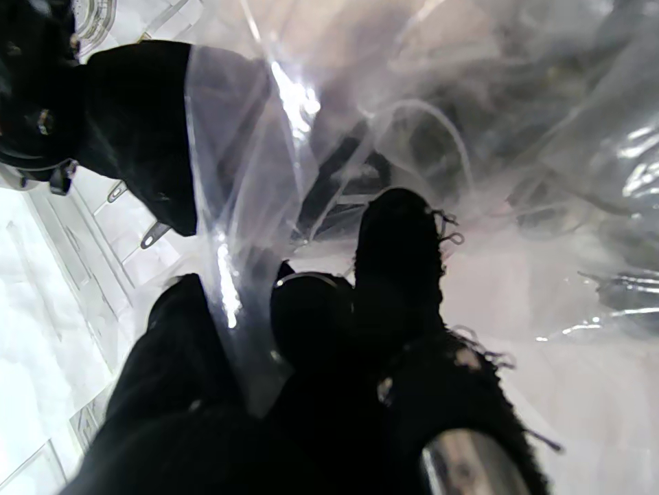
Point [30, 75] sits twelve centimetres from the camera.
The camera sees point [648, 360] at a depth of forty-five centimetres.
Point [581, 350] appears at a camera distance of forty-six centimetres.
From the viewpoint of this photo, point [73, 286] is sixty-three centimetres away.
